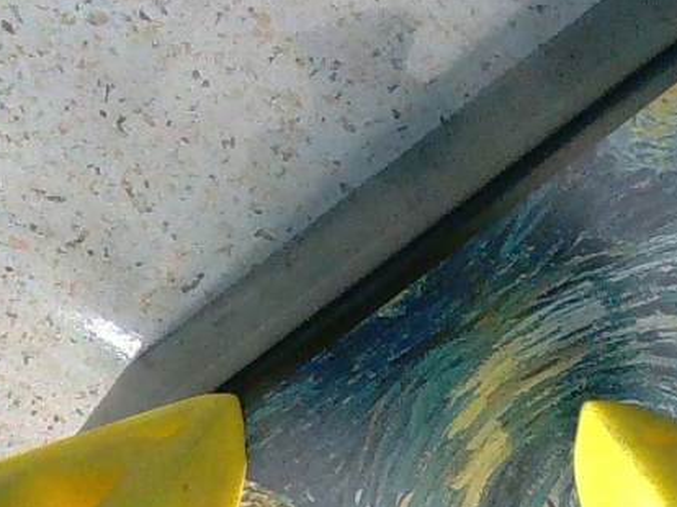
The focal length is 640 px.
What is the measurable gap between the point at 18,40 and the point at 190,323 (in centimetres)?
8.4

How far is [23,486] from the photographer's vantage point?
71 mm

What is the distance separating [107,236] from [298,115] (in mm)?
61

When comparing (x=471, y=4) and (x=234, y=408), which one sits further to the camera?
(x=471, y=4)

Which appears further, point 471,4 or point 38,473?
point 471,4

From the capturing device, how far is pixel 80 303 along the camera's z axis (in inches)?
7.25

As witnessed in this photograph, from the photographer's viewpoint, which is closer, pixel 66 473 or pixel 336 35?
pixel 66 473

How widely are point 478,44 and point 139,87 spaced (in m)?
0.088

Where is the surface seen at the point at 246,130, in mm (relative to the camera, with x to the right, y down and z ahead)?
(-24, -33, 169)

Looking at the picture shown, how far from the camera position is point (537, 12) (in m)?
0.157

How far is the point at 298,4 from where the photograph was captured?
0.159 metres

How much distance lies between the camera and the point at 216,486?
8.6 cm

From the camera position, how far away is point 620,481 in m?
0.075

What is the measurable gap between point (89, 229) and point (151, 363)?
0.040 meters

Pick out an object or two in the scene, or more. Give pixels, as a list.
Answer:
- painted box (663, 301)

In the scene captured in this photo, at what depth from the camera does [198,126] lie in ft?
0.554

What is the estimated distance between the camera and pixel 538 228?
0.094 m

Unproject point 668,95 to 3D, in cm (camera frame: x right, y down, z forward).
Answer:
(4.8, -2.3, 8.7)
